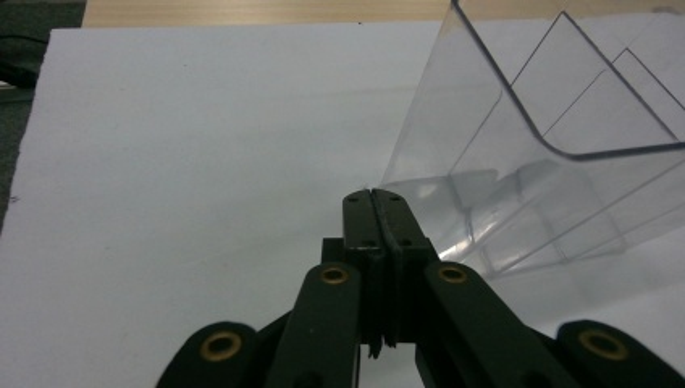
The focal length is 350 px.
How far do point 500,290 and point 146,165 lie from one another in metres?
0.181

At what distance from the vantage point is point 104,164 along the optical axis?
169 millimetres

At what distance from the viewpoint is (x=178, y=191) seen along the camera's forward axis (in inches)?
6.57

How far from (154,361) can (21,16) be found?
4.996 ft

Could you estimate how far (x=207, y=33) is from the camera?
0.751 ft

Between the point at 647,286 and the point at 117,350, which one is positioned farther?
the point at 647,286

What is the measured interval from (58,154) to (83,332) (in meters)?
0.090

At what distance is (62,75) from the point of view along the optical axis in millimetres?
194

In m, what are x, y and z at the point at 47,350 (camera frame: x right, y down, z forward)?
(-0.107, 0.057, 0.127)

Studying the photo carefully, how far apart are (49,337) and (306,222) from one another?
0.350 ft

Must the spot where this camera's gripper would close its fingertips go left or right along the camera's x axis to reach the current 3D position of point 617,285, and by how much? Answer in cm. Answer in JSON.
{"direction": "right", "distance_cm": 12.8}

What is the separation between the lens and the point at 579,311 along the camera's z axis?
0.538ft

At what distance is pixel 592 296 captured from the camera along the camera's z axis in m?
0.169

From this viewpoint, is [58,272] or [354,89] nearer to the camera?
[58,272]

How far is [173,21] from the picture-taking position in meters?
0.260

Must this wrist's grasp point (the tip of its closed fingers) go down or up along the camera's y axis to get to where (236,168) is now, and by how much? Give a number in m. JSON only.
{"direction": "up", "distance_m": 0.020}

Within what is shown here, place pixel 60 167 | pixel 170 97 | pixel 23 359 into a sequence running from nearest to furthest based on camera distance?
1. pixel 23 359
2. pixel 60 167
3. pixel 170 97

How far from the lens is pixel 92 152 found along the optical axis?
0.171 m

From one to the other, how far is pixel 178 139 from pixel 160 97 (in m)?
0.033

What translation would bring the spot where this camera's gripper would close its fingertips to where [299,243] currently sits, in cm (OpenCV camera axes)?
(-2.9, 1.5, 4.9)

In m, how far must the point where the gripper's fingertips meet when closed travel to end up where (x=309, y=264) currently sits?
0.056

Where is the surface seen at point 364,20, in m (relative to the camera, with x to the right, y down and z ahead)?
(0.018, -0.146, 0.293)

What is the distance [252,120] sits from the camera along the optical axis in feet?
0.642

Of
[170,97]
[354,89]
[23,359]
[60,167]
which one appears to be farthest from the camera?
[354,89]

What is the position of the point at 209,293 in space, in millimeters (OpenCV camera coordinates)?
(-55, 41, 145)

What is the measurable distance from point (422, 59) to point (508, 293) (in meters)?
0.166

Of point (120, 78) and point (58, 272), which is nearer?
point (58, 272)
